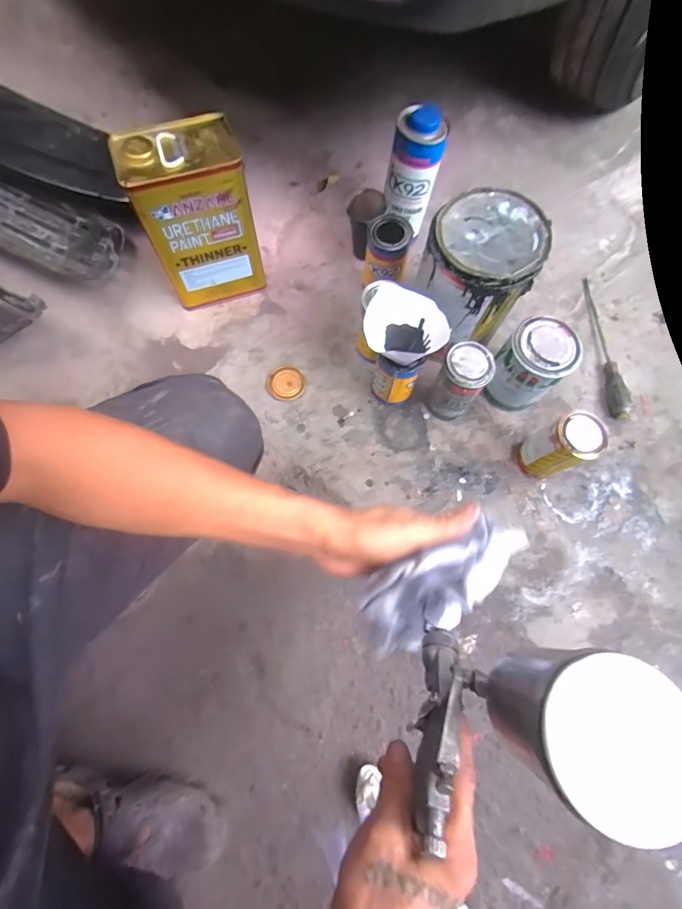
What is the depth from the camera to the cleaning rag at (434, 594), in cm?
35.9
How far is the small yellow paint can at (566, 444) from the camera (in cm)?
62.7
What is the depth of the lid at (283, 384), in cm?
72.0
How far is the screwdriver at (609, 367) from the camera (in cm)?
75.1
